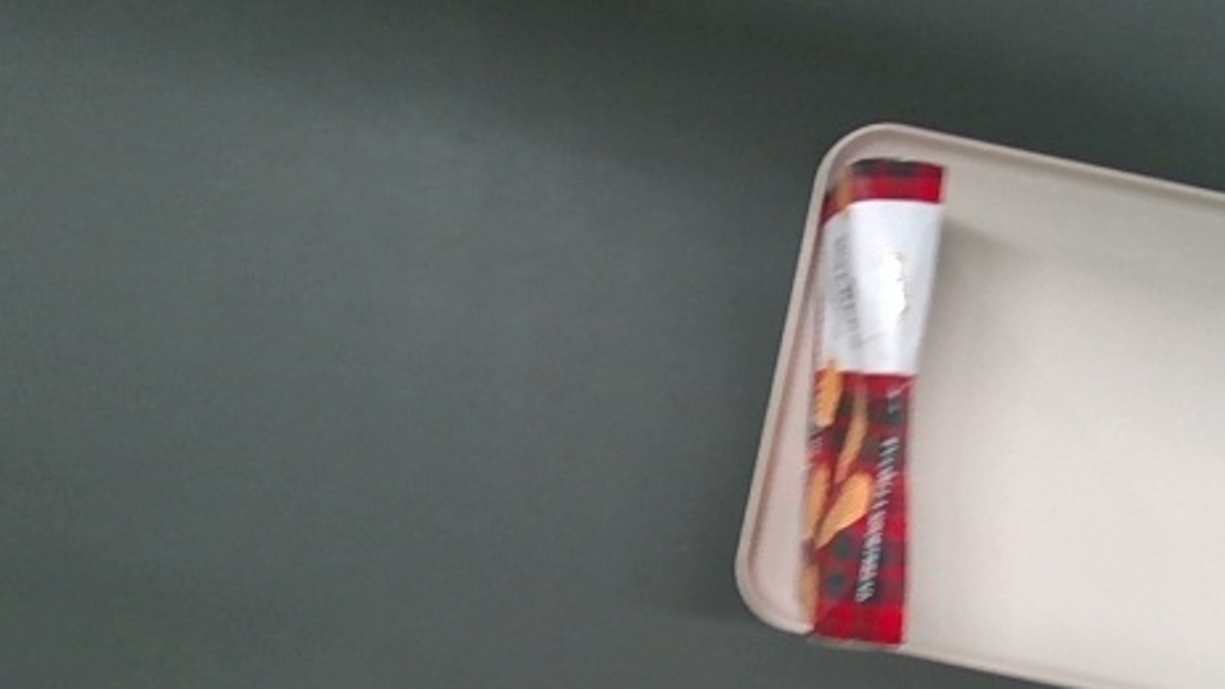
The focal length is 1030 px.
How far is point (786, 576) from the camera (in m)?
0.548
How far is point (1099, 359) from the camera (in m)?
0.535
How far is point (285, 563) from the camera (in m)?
0.554
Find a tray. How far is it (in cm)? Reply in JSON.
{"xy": [1205, 454], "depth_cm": 53.7}
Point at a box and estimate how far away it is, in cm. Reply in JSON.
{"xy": [871, 438], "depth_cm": 43.9}
